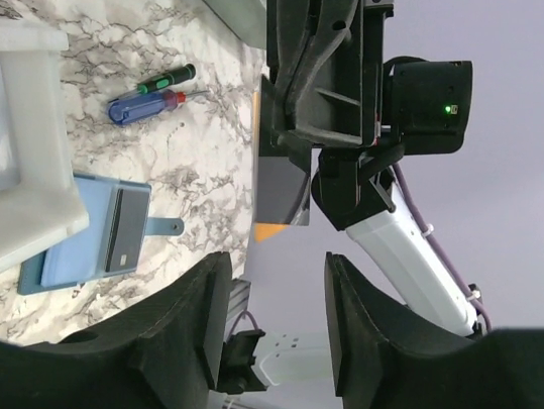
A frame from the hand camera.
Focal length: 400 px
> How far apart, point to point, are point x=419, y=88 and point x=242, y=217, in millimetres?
576
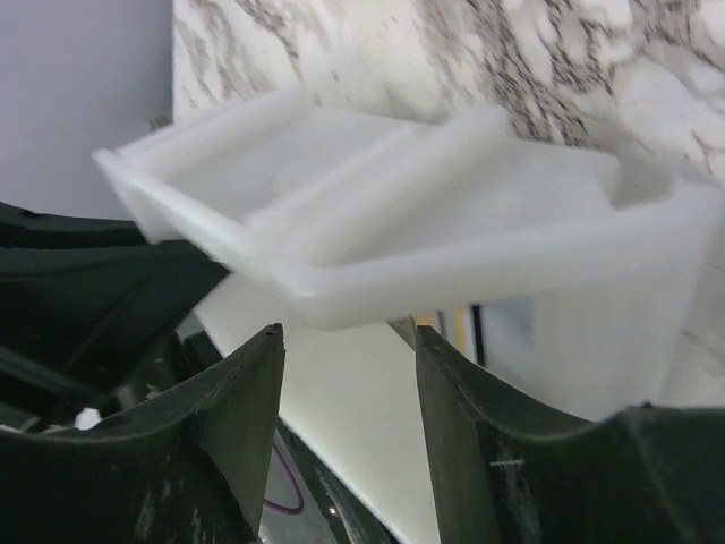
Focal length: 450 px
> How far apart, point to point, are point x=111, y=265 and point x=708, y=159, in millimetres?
199
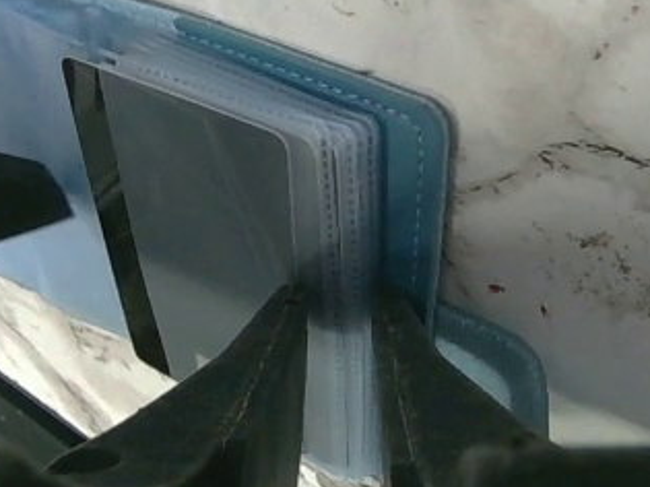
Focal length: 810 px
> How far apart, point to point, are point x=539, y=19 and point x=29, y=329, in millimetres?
253
